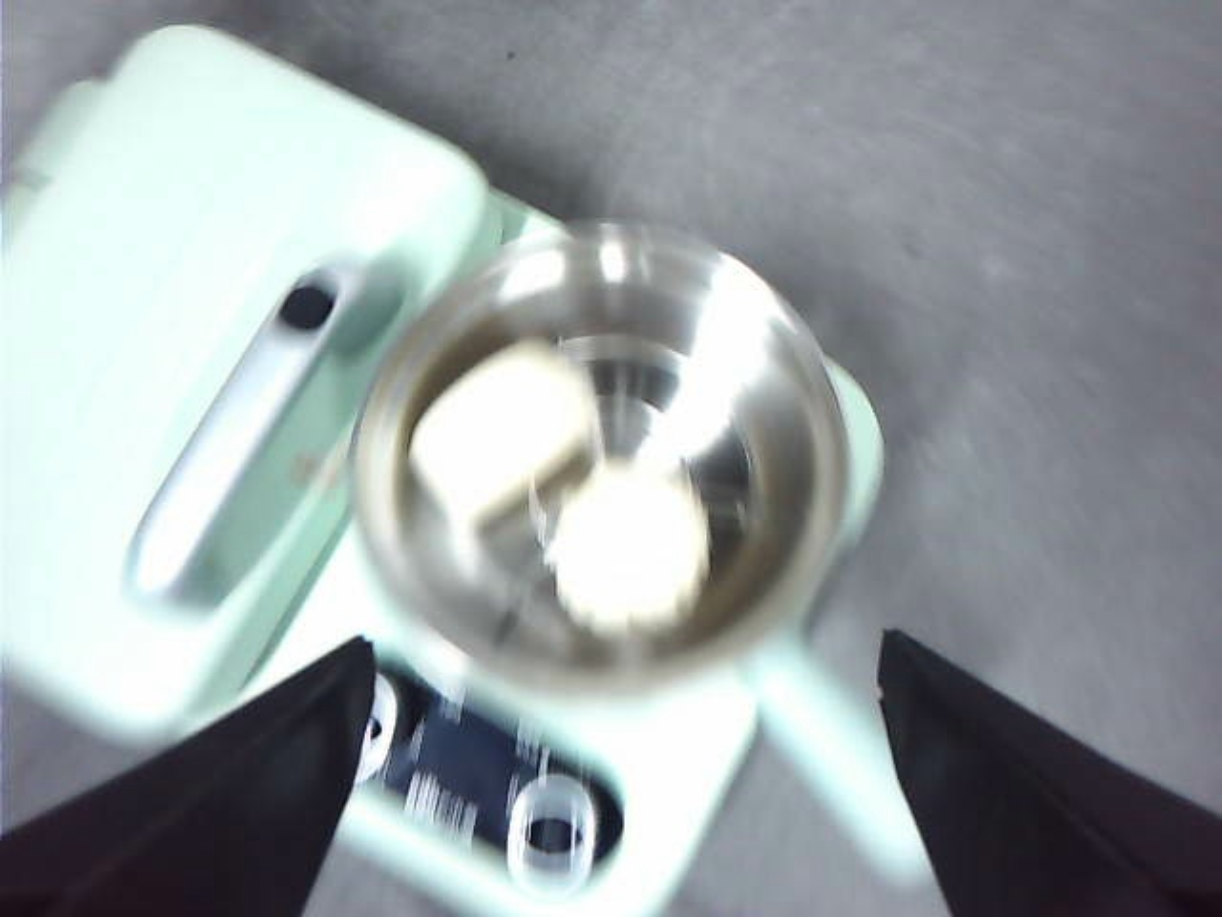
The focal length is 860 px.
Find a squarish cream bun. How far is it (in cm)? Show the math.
Pixel: (499, 430)
Edge pixels: (430, 490), (572, 371)
Span in pixels = sqrt((572 - 430)**2 + (490 - 371)**2) = 185 px
Actual span ~ 6.2 cm
Distance from the camera = focal length * actual span / span in pixels = 860 * 6.2 / 185 = 28.8 cm
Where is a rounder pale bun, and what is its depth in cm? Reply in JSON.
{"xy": [629, 545], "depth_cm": 28.6}
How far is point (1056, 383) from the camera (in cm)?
40.7
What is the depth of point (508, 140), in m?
0.43
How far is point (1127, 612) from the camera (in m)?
0.39
